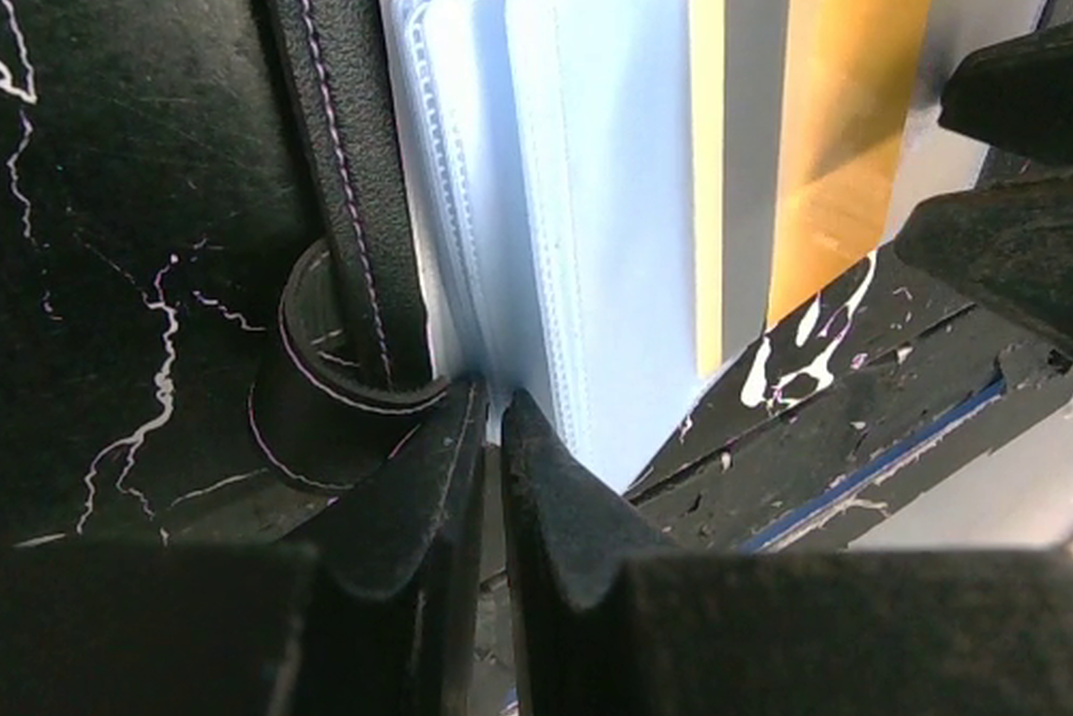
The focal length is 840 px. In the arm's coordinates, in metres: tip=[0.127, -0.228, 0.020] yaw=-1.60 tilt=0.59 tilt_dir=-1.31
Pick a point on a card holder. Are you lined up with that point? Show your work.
Card holder: at (335, 93)
Going straight down, the gripper lands at: (473, 377)
Gap right in the image ≈ -0.020 m
Gap up in the image ≈ 0.063 m
Image right, in the arm's axes = (cos(yaw), sin(yaw)) = (cos(-1.60), sin(-1.60)) = (-0.029, -1.000)
Image up, in the arm's axes = (-sin(yaw), cos(yaw)) = (1.000, -0.029)
Move = gap right * image right + gap up * image up = -0.020 * (-0.029, -1.000) + 0.063 * (1.000, -0.029) = (0.064, 0.018) m
New position = tip + move = (0.127, -0.228) + (0.064, 0.018) = (0.191, -0.210) m
Length of the move = sqrt(0.064^2 + 0.018^2) = 0.066 m
Lined up (within 0.02 m)? 0.066 >= 0.02, so no
